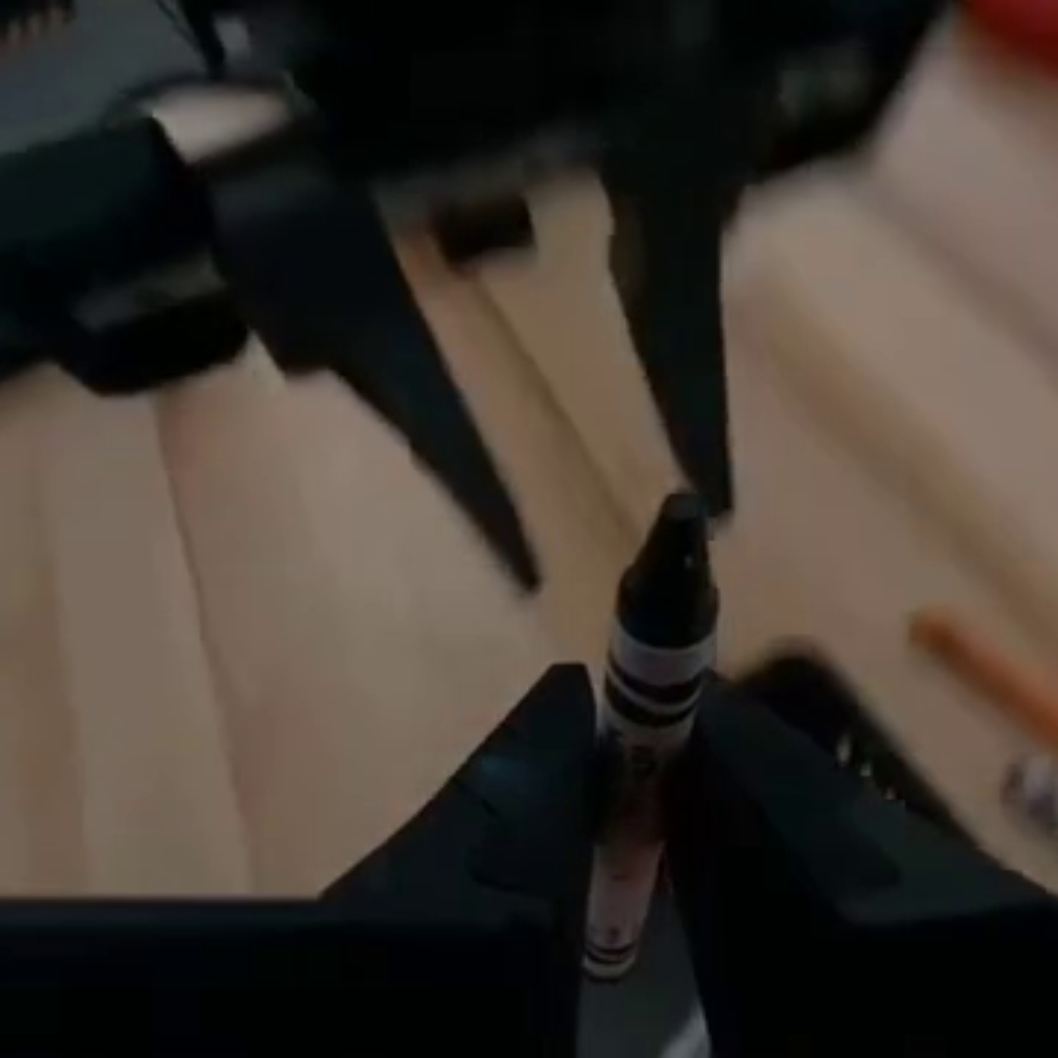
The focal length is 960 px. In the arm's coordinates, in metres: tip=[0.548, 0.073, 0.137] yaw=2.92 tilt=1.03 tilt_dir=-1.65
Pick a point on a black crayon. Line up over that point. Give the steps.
Black crayon: at (653, 683)
Going straight down, the gripper lands at: (731, 976)
Offset right in the picture ≈ 0.005 m, after correcting for the viewing angle (in raw pixels, the point is left of the landing spot)
Offset up in the picture ≈ -0.012 m, after correcting for the viewing angle (in raw pixels, the point is above the landing spot)
Picture right, in the arm's axes = (cos(yaw), sin(yaw)) = (cos(2.92), sin(2.92)) = (-0.976, 0.220)
Picture up, in the arm's axes = (-sin(yaw), cos(yaw)) = (-0.220, -0.976)
Move = offset right × picture right + offset up × picture up = 0.005 × (-0.976, 0.220) + (-0.012) × (-0.220, -0.976) = (-0.002, 0.013) m
Target = tip + move = (0.548, 0.073) + (-0.002, 0.013) = (0.546, 0.086) m
Distance to move = √((-0.002)² + 0.013²) = 0.013 m
Already lined up (within 0.02 m)? 0.013 < 0.02, so yes
